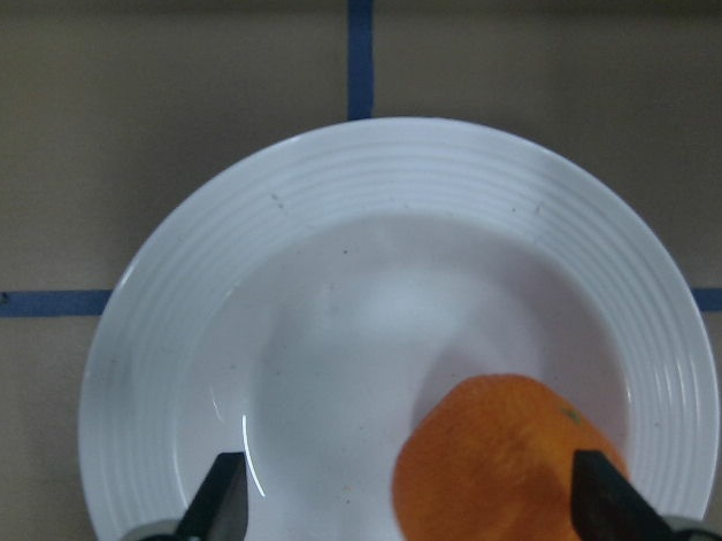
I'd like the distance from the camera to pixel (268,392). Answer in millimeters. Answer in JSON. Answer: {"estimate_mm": 204}
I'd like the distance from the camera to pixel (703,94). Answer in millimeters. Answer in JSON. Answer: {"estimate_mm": 211}
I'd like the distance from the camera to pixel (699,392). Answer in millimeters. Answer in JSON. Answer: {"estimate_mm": 193}
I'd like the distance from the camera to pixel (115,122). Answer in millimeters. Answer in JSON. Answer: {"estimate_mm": 204}
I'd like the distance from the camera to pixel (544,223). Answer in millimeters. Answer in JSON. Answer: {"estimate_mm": 185}
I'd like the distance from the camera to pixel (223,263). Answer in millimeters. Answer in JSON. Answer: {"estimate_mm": 182}
